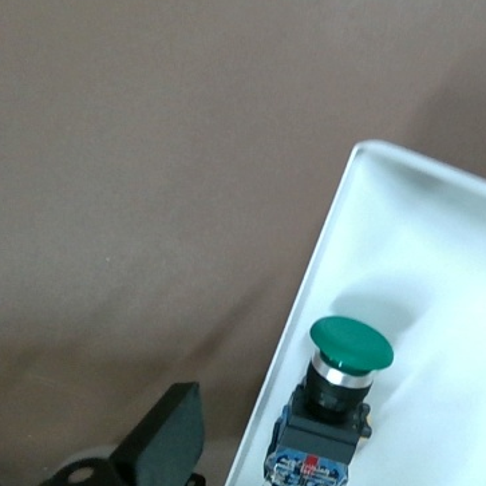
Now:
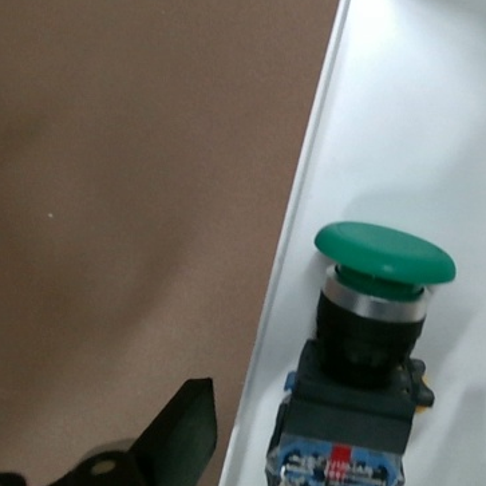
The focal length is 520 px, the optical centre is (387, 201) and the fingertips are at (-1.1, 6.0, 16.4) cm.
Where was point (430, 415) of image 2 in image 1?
[368, 442]
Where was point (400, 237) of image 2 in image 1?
[363, 333]
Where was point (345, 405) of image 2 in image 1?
[317, 432]
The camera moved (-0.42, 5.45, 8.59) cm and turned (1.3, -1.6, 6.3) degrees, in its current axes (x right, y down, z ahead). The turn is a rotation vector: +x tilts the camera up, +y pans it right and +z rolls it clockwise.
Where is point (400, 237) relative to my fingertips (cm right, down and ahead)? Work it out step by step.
Match in image 1: (363, 333)
Lens distortion: small
With the camera's turn undone = (363, 333) rotated by (-1.3, 1.6, -6.3) degrees = (393, 347)
Disparity in y = 347 - 237 = 110 px
Pixels from centre = 347 - 201 = 146 px
Depth = (focal length × move down - pixels from centre × move ahead) / disparity = (520 × 5.45 - 146 × 8.59) / 110 = (2834 - 1254.14) / 110 = 1579.86 / 110 = 14.4 cm
Right of the camera = (x - centre x) × depth / focal length = (400 - 387) × 14.4 / 520 = 0.4 cm
Down from the camera = (y - centre y) × depth / focal length = (237 - 201) × 14.4 / 520 = 1.0 cm
Offset = (right, down, depth) - fingertips = (0.4, 1.0, 14.4) - (-1.1, 6.0, 16.4) = (1.5, -5.0, -2.0) cm
Would closing now pinch that exact spot? no
